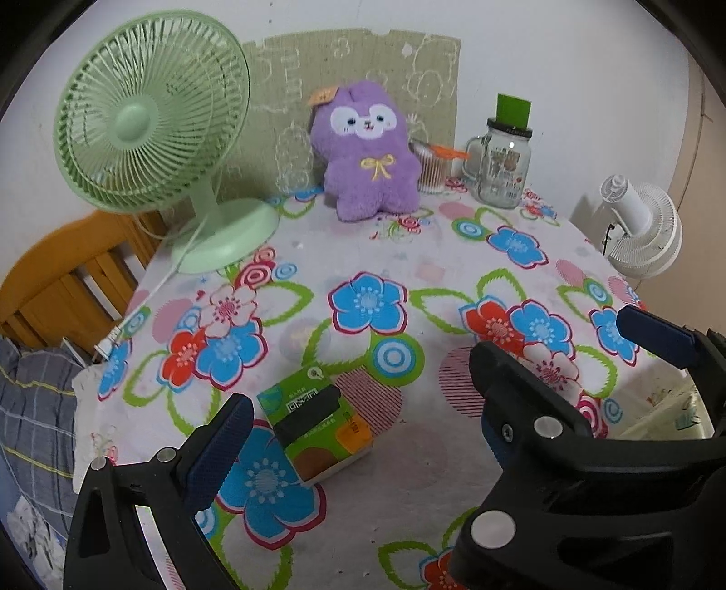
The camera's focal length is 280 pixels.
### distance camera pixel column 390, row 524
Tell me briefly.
Roughly 14.1cm.

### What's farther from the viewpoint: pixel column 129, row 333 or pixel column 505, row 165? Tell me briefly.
Probably pixel column 505, row 165.

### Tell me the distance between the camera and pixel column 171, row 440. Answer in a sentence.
Pixel column 171, row 440 sits about 17.3cm away.

